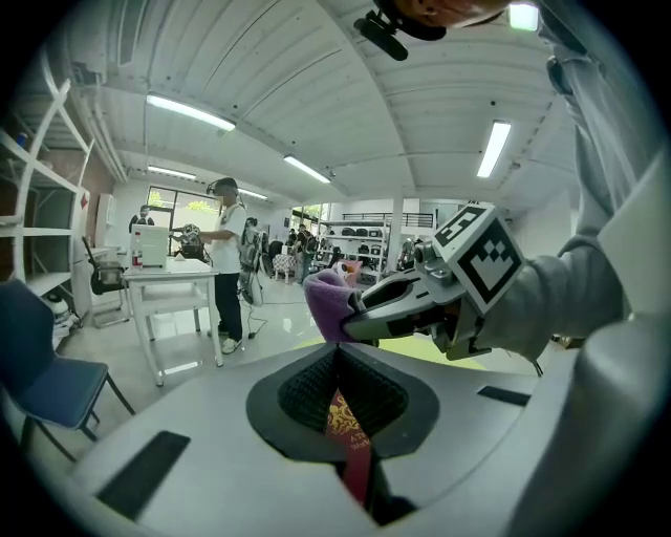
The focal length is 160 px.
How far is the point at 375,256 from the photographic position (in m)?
3.811

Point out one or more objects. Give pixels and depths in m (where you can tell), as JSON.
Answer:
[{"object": "white table", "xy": [173, 278]}, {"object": "person", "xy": [228, 262], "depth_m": 1.249}]

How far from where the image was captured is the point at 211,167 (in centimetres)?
295.3

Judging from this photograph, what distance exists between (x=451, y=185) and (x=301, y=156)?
3.578 m

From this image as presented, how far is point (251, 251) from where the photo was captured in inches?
55.35

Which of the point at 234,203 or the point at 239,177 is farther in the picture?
the point at 239,177

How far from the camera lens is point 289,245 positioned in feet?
14.844

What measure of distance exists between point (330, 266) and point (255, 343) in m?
2.591

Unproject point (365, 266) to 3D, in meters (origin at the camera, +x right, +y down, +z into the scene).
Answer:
(0.884, 0.035, 4.327)

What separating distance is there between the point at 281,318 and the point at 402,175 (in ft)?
12.442

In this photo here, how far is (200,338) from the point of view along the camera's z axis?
128.9 centimetres

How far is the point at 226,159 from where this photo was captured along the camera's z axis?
2847mm

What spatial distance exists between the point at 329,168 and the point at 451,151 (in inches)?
99.66

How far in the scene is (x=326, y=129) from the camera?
2105 millimetres

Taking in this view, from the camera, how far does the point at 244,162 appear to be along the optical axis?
3.021 meters

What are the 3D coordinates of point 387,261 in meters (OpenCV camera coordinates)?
(1.431, -0.106, 4.068)

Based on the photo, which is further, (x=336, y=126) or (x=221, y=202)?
(x=336, y=126)

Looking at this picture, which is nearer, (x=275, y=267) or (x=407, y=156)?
(x=407, y=156)
